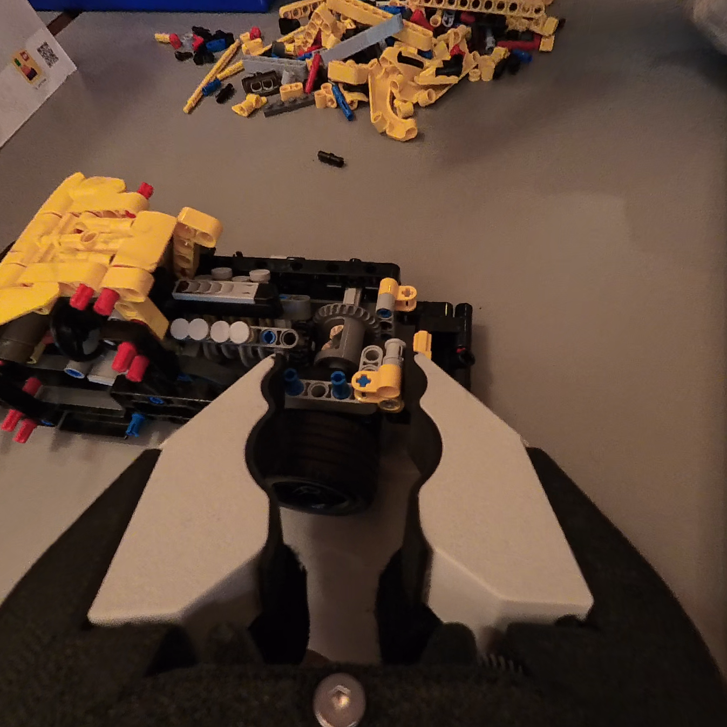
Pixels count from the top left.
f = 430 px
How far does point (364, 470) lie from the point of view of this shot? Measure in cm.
Its depth is about 13.7cm.

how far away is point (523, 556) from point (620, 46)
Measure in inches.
Straight line: 14.2in.

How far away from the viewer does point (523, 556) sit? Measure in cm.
The camera is 6.9cm from point (523, 556).

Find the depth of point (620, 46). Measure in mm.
Depth: 307mm.

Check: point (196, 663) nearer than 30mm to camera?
no

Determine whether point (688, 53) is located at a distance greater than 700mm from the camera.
no

